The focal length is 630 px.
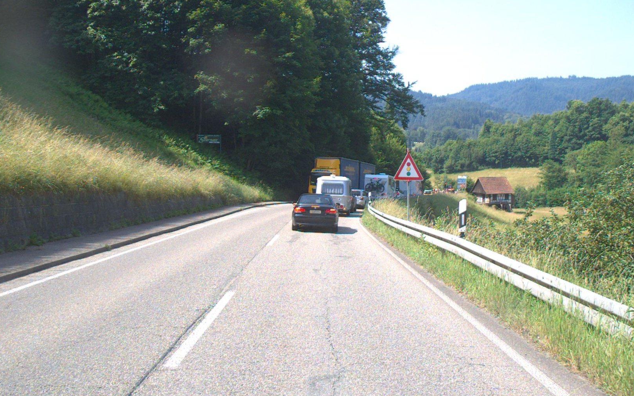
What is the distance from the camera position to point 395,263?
13.7 metres

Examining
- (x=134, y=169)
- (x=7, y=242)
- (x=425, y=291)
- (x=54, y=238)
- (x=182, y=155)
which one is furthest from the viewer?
(x=182, y=155)

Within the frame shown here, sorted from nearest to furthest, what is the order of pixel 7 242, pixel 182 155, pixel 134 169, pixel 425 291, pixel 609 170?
pixel 425 291 → pixel 609 170 → pixel 7 242 → pixel 134 169 → pixel 182 155

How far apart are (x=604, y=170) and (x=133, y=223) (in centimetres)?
1625

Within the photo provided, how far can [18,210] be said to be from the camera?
572 inches

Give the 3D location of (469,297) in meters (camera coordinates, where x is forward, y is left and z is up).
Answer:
(9.11, -2.21, -1.37)

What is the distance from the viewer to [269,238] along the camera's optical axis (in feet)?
65.2

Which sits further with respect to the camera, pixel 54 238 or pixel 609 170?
pixel 54 238

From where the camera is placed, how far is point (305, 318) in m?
7.60

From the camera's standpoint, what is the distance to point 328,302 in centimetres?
867

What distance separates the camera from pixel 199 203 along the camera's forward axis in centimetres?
3466

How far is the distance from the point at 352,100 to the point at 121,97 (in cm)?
2354

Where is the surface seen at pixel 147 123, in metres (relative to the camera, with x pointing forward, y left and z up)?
(52.32, 13.92, 5.87)

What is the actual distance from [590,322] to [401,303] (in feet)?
10.6

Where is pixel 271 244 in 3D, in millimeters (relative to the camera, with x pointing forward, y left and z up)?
(17666, 1276, -1238)

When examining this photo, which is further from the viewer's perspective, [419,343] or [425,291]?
[425,291]

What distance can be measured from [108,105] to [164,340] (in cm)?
5020

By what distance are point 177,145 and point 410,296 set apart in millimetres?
45445

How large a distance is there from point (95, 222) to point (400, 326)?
46.5ft

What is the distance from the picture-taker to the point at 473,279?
9.78m

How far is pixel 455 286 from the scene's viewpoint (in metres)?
10.3

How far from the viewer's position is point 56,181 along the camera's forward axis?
16.6m
